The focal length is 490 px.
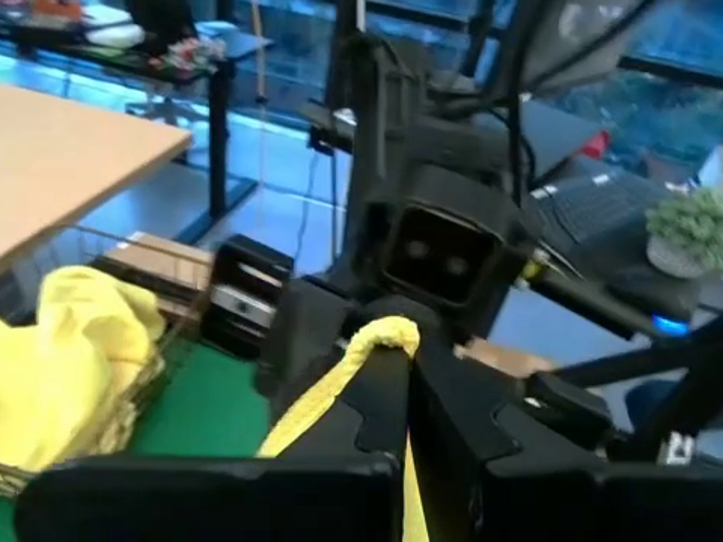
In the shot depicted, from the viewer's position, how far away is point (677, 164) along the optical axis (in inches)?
130.00

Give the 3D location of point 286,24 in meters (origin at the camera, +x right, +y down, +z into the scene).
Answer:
(-0.449, -1.477, 2.911)

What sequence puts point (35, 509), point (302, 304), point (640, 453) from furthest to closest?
1. point (640, 453)
2. point (302, 304)
3. point (35, 509)

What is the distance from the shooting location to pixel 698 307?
75.5 centimetres

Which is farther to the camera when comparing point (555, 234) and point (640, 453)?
point (555, 234)

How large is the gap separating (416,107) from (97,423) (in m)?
0.408

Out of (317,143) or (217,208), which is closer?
(317,143)

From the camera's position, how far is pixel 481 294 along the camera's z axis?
21.3cm

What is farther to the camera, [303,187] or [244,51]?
[303,187]

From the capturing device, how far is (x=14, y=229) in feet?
2.370

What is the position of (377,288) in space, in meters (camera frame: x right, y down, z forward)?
(0.007, 0.008, 0.219)

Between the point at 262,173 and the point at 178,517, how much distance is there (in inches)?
110.63

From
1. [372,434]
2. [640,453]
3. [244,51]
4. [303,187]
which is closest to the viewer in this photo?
[372,434]

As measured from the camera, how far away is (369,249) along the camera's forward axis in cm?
22.6

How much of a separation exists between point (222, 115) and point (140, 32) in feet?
1.502

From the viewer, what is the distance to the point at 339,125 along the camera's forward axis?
3.209 feet

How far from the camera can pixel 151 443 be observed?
0.504m

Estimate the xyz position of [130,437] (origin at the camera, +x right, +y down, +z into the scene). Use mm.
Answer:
(-244, 176, 502)

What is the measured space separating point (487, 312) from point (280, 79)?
10.111 feet

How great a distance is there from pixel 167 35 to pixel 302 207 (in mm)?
1003

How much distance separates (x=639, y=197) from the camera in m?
1.028

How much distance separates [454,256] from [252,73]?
7.874 ft

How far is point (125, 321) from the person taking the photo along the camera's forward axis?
1.634 ft
